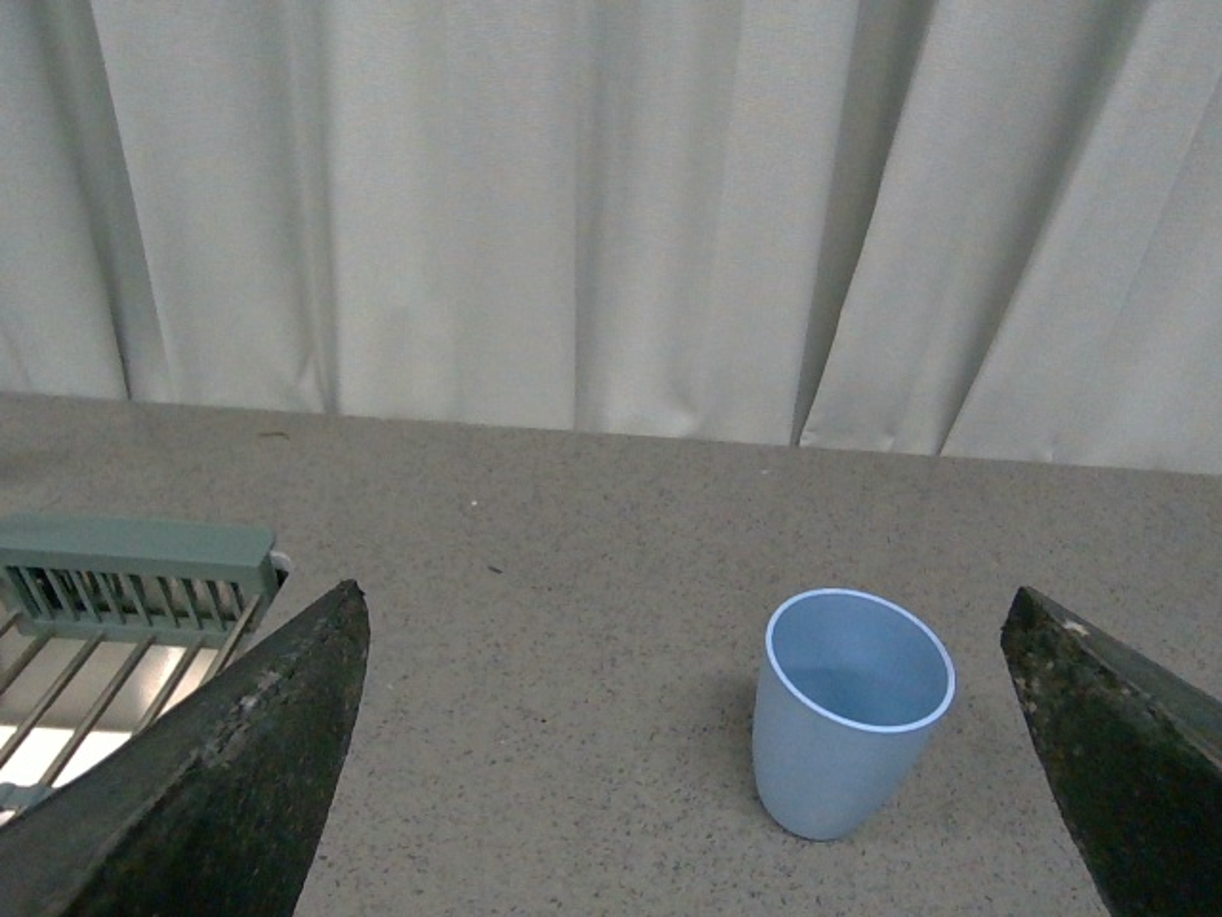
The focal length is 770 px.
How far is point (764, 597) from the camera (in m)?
0.501
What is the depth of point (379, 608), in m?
0.472
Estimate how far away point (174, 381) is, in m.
0.652
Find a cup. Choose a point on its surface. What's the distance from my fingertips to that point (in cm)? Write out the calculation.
Where the fingertips would meet: pixel (676, 631), depth: about 10.2 cm
Cup: pixel (854, 688), depth: about 37.4 cm
Forward = object depth - fingertip depth = 37.4 - 10.2 = 27.2 cm
Right of the fingertips: about 11.1 cm
Down from the fingertips: about 8.6 cm
Straight-line distance = sqrt(forward^2 + right^2 + down^2) = sqrt(27.2^2 + 11.1^2 + 8.6^2) = 30.6 cm
